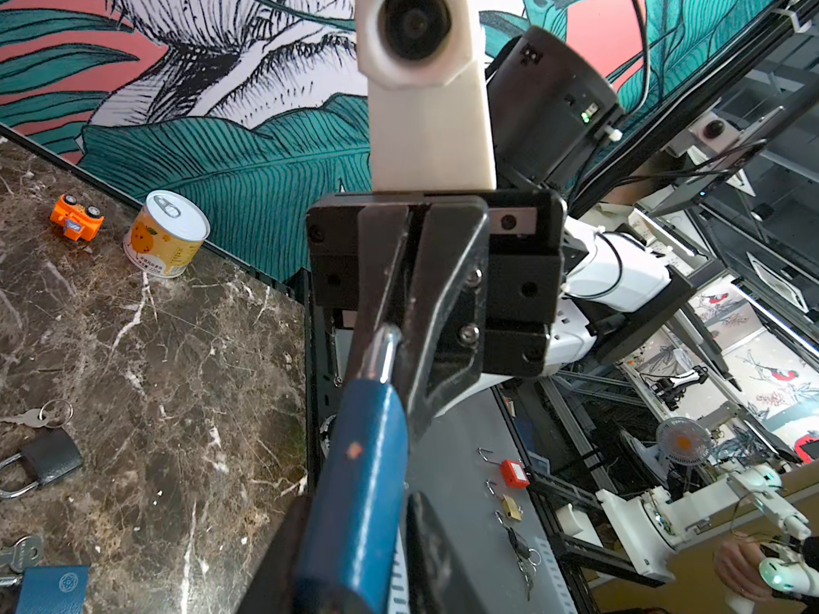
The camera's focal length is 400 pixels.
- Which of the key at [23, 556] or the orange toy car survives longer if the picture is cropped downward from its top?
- The key.
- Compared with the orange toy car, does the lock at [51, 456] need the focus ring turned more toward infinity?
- No.
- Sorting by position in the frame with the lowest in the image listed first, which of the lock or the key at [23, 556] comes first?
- The key.
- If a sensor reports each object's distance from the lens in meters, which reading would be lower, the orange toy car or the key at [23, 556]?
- The key.
